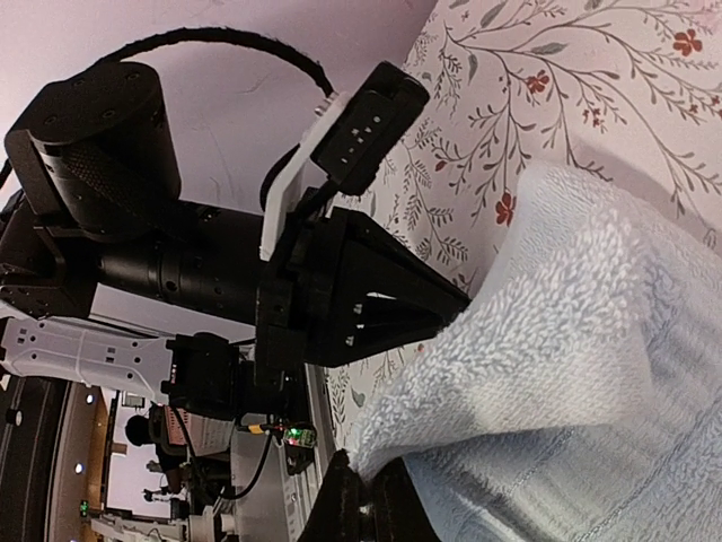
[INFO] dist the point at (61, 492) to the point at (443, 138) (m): 4.569
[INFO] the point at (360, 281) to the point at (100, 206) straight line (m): 0.115
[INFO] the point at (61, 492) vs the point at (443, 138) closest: point at (443, 138)
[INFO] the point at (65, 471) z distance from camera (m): 2.724
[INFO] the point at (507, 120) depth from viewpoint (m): 0.202
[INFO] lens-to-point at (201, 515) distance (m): 0.854
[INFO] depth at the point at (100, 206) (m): 0.126
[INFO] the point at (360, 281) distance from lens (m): 0.169
